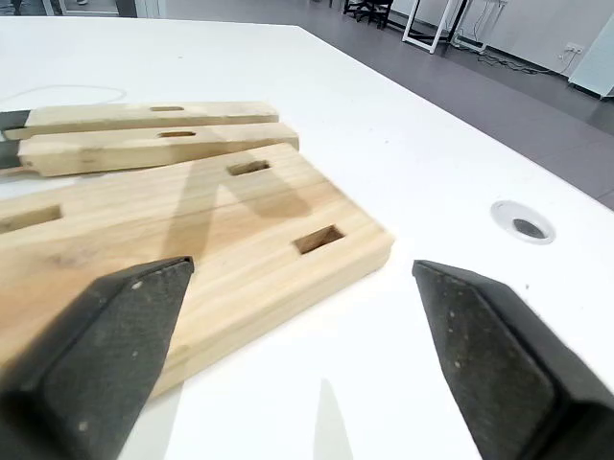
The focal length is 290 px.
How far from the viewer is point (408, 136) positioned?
36.5cm

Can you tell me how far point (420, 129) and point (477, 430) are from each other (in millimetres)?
392

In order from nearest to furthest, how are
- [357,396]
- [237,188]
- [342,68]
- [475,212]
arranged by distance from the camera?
1. [357,396]
2. [237,188]
3. [475,212]
4. [342,68]

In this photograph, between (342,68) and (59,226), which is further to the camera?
(342,68)

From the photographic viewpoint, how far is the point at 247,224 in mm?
178

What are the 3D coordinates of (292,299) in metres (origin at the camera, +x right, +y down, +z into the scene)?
(-0.007, 0.028, 0.154)

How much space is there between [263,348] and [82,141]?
204 millimetres

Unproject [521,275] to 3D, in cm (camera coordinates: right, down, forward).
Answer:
(16.4, 2.2, 22.3)

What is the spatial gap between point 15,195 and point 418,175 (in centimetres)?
33.1

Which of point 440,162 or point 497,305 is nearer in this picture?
point 497,305

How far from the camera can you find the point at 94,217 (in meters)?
0.16

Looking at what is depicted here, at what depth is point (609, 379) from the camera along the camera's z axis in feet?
0.56

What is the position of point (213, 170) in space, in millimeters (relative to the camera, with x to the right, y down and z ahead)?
(-67, -56, 211)

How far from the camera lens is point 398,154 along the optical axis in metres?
0.33

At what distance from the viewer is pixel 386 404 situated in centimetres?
14.2

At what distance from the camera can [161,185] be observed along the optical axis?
18.9 centimetres

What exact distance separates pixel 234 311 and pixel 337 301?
6.7 centimetres

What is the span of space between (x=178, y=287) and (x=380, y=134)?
1.091 feet

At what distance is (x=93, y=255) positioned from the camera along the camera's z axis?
14.5 cm

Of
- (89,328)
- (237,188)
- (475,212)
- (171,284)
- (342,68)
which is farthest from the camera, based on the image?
(342,68)

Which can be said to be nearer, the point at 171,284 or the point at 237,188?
the point at 171,284

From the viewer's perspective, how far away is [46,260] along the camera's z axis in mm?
139
